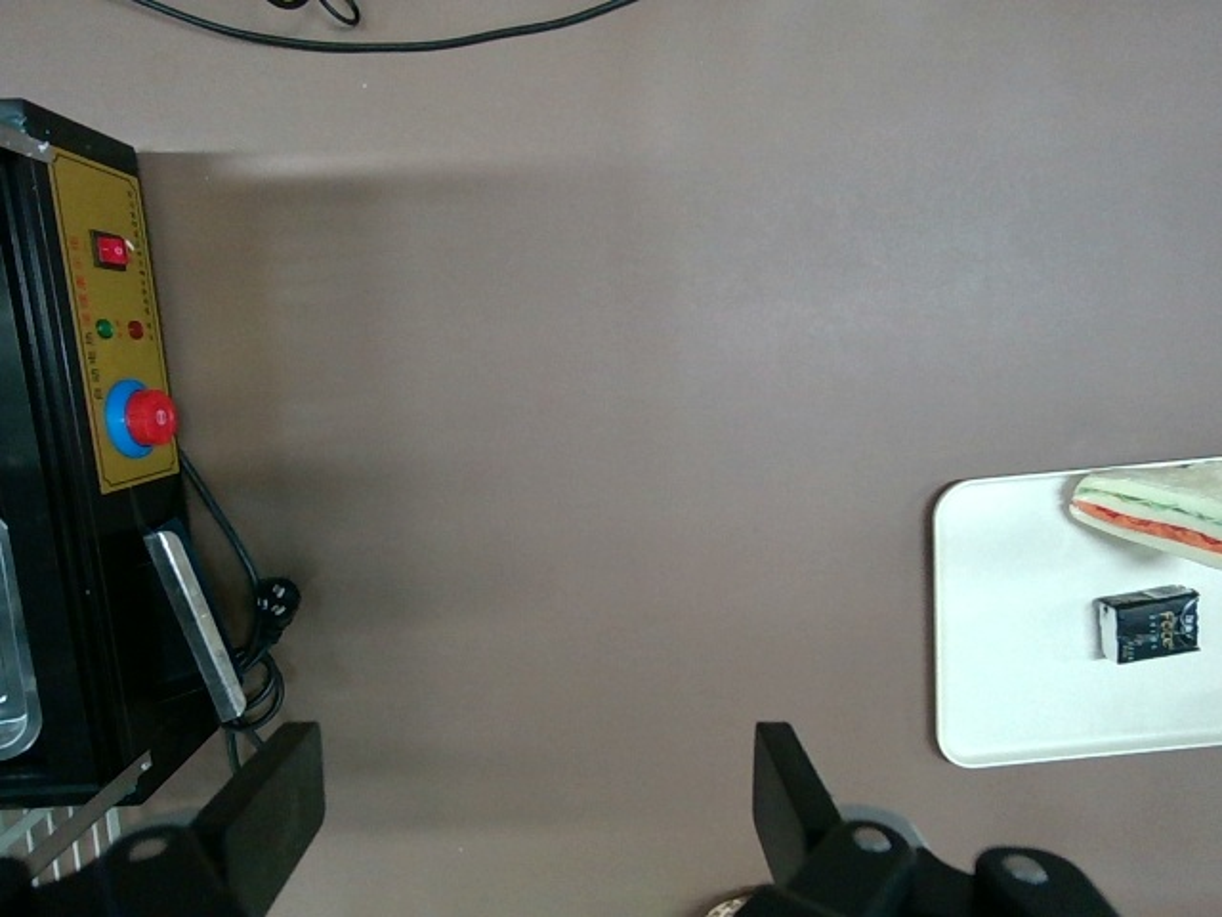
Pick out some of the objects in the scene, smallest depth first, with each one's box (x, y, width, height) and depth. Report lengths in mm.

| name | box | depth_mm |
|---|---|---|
| sandwich | [1069, 460, 153, 107] | 515 |
| black power cable | [179, 449, 123, 321] | 564 |
| small black box | [1096, 585, 103, 78] | 582 |
| white rectangular tray | [934, 470, 288, 298] | 619 |

